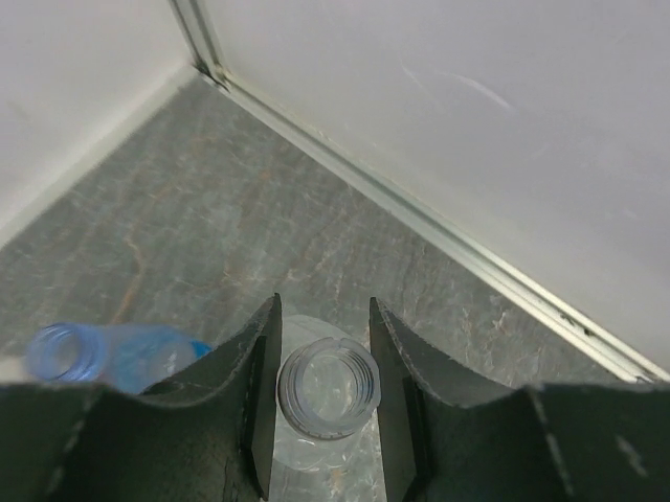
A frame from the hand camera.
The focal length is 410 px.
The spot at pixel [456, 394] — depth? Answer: Approx. 6.7 cm.
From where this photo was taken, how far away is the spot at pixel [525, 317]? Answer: Approx. 41.3 cm.
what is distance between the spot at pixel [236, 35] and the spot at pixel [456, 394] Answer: Approx. 51.6 cm.
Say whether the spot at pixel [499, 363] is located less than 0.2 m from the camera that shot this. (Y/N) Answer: N.
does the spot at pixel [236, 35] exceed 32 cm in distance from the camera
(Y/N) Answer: Y.
